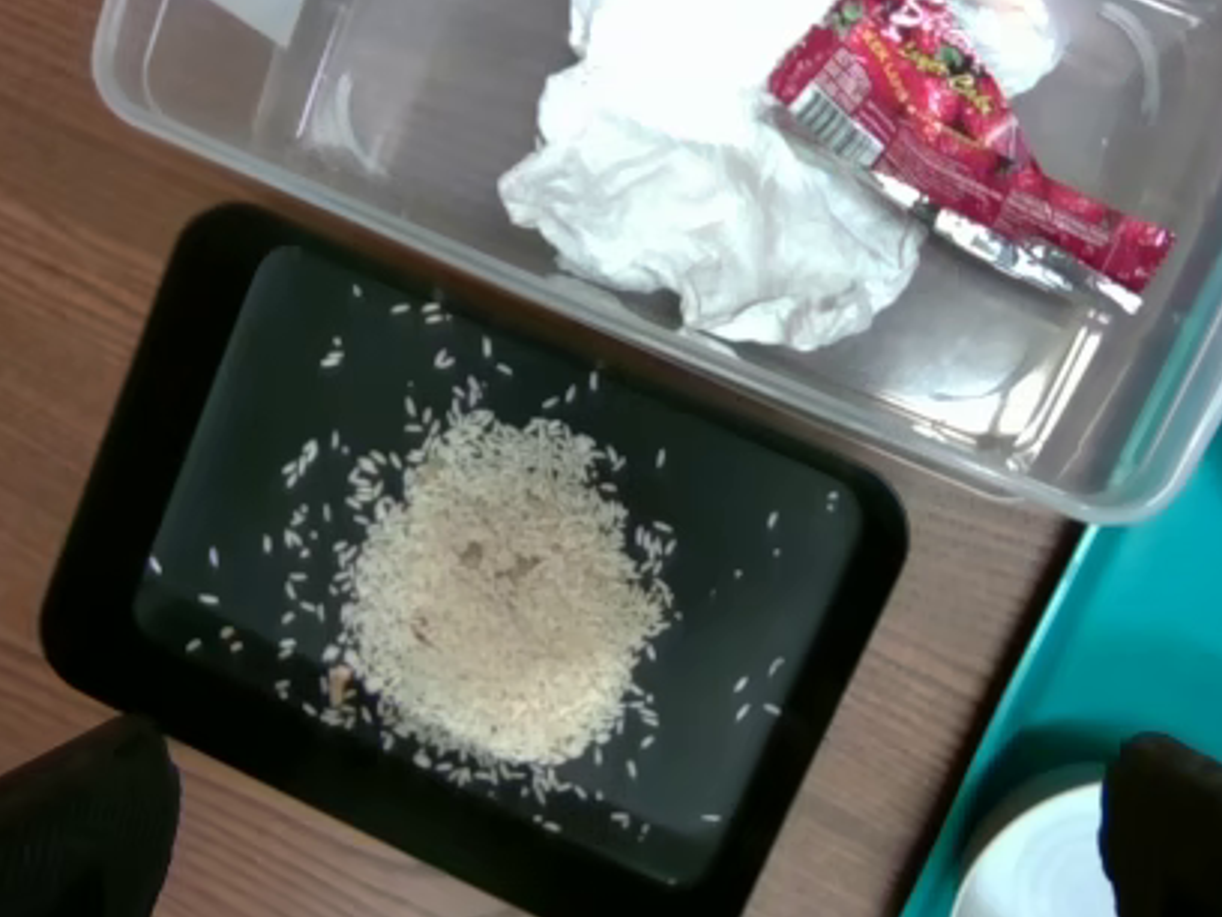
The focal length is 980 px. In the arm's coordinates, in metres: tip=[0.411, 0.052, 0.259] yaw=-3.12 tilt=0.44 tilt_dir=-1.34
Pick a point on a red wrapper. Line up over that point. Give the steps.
Red wrapper: at (891, 94)
Going straight down, the gripper lands at: (710, 504)
Error right in the picture ≈ 0.058 m
Error up in the picture ≈ 0.137 m
Picture right, in the arm's axes = (cos(yaw), sin(yaw)) = (cos(-3.12), sin(-3.12)) = (-1.000, -0.022)
Picture up, in the arm's axes = (-sin(yaw), cos(yaw)) = (0.022, -1.000)
Move = error right * picture right + error up * picture up = 0.058 * (-1.000, -0.022) + 0.137 * (0.022, -1.000) = (-0.055, -0.138) m
New position = tip + move = (0.411, 0.052) + (-0.055, -0.138) = (0.356, -0.086) m
Distance to move = sqrt((-0.055)^2 + (-0.138)^2) = 0.149 m
Lined up before the move (within 0.02 m)? 0.149 >= 0.02, so no
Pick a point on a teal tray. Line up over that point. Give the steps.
Teal tray: at (1202, 645)
Going straight down, the gripper lands at: (710, 504)
Error right in the picture ≈ 0.171 m
Error up in the picture ≈ -0.046 m
Picture right, in the arm's axes = (cos(yaw), sin(yaw)) = (cos(-3.12), sin(-3.12)) = (-1.000, -0.022)
Picture up, in the arm's axes = (-sin(yaw), cos(yaw)) = (0.022, -1.000)
Move = error right * picture right + error up * picture up = 0.171 * (-1.000, -0.022) + (-0.046) * (0.022, -1.000) = (-0.172, 0.042) m
New position = tip + move = (0.411, 0.052) + (-0.172, 0.042) = (0.239, 0.094) m
Distance to move = sqrt((-0.172)^2 + 0.042^2) = 0.177 m
Lined up before the move (within 0.02 m)? 0.177 >= 0.02, so no
